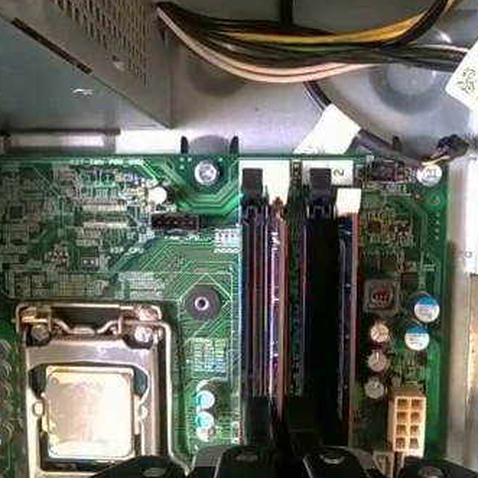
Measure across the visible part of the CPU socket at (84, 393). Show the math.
Physical size ≈ 4.7 cm
Endpoints: (25, 398), (160, 387)
Size in pixels = sqrt((160 - 25)^2 + (398 - 387)^2) = 135 px
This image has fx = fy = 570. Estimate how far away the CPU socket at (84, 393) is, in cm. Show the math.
Depth = focal length * physical size / size in pixels = 570 * 4.7 / 135 = 19.8 cm
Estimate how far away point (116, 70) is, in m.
0.125
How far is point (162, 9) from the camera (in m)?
0.171
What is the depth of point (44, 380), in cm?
19.4
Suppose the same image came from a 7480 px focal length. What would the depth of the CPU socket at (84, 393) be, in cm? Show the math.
Depth = focal length * physical size / size in pixels = 7480 * 4.7 / 135 = 260.4 cm
